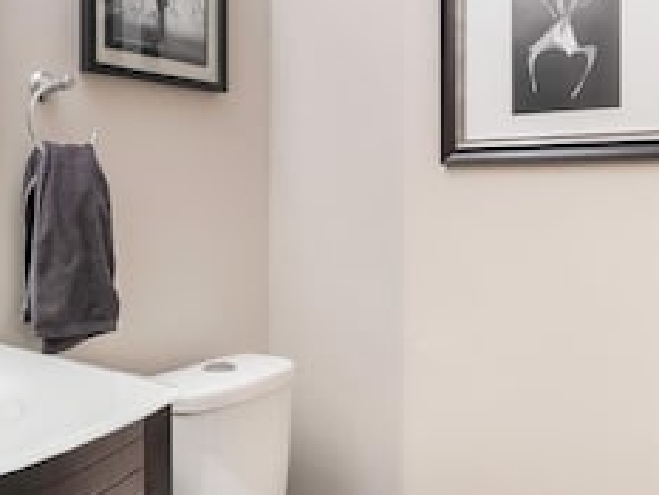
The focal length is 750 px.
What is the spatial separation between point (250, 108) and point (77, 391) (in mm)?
1022

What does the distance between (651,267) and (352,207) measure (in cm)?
65

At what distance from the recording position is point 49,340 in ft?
4.26

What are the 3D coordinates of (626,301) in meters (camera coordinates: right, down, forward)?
(0.54, 0.09, 1.50)

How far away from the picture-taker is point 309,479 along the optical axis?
192 cm

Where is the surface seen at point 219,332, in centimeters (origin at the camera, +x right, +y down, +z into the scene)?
(-27, 20, 179)

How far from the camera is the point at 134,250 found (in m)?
1.55

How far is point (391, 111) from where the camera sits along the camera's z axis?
1.73 m

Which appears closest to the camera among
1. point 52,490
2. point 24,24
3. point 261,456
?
point 52,490

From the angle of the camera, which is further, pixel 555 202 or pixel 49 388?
pixel 555 202

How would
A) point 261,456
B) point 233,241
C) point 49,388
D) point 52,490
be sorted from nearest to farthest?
1. point 52,490
2. point 49,388
3. point 261,456
4. point 233,241

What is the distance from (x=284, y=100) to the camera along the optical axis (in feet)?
6.19

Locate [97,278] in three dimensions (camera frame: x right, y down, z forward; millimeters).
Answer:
(-426, 53, 1329)

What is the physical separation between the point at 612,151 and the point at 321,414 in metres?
0.91

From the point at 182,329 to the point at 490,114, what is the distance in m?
0.81

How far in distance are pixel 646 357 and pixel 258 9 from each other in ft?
3.82

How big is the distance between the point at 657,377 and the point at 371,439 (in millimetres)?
646

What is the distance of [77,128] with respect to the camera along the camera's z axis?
140cm

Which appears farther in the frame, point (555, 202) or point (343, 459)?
point (343, 459)

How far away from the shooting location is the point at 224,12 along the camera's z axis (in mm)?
1722

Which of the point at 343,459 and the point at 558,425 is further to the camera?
the point at 343,459

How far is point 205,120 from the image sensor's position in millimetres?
1716

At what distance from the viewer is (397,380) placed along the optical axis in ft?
5.82
